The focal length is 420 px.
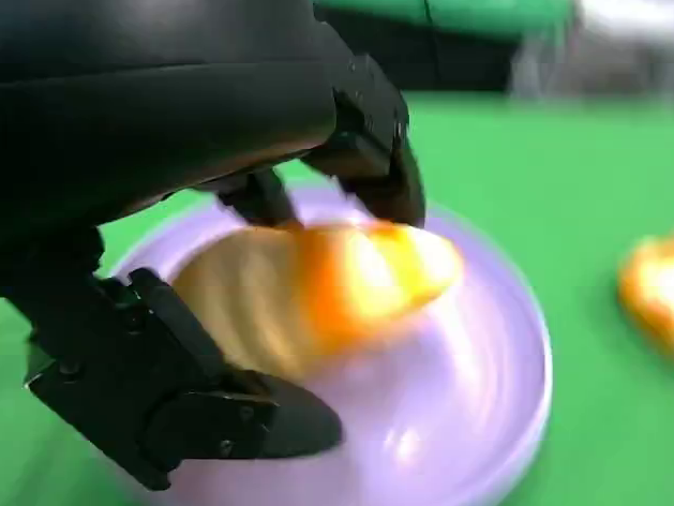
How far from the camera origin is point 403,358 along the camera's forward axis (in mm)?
197

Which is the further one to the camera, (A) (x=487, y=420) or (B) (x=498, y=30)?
(B) (x=498, y=30)

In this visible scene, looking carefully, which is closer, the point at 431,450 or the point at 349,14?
the point at 431,450

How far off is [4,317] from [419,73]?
0.68 metres

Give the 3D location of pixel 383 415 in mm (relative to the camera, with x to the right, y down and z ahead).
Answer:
(19, 67, 173)

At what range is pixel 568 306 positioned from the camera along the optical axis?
0.806 feet

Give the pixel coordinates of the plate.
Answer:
[478, 402]

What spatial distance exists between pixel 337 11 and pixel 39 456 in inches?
27.72

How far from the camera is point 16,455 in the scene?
0.500ft

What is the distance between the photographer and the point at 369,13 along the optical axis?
2.202 ft

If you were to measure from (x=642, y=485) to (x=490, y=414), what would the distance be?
6.3 centimetres

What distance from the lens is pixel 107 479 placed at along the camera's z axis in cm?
14.8

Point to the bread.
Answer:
(318, 296)

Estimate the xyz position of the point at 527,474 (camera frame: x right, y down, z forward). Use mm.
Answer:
(75, 87, 162)

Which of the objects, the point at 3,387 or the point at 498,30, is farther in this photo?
the point at 498,30

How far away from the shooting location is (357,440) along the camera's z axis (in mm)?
164

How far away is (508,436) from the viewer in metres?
0.16

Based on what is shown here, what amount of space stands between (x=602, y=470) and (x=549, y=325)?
8.2 cm

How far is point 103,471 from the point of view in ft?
0.49
